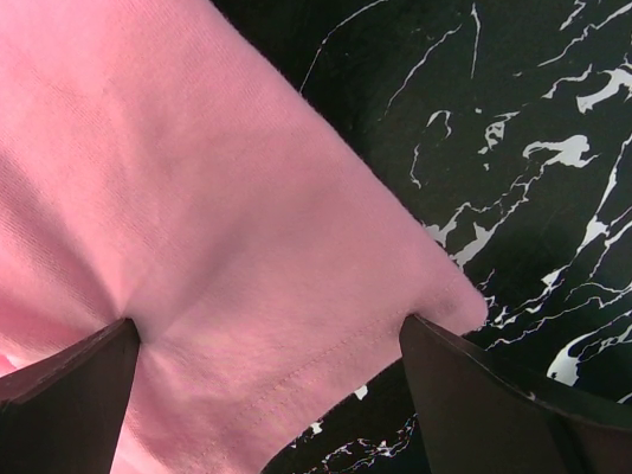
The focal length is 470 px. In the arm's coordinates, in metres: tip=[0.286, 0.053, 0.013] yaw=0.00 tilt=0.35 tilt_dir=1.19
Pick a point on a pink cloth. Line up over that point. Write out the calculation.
Pink cloth: at (103, 161)
Spot straight below the gripper: (266, 325)
Error right in the image ≈ -0.039 m
Error up in the image ≈ 0.057 m
Image right, in the arm's axes = (cos(yaw), sin(yaw)) = (cos(0.00), sin(0.00)) = (1.000, 0.000)
Image up, in the arm's axes = (-sin(yaw), cos(yaw)) = (0.000, 1.000)
Move = error right × image right + error up × image up = -0.039 × (1.000, 0.000) + 0.057 × (0.000, 1.000) = (-0.039, 0.057) m
Goal = tip + move = (0.286, 0.053) + (-0.039, 0.057) = (0.247, 0.110) m
Distance to move = √((-0.039)² + 0.057²) = 0.069 m
Already lined up (within 0.02 m)? 0.069 ≥ 0.02, so no
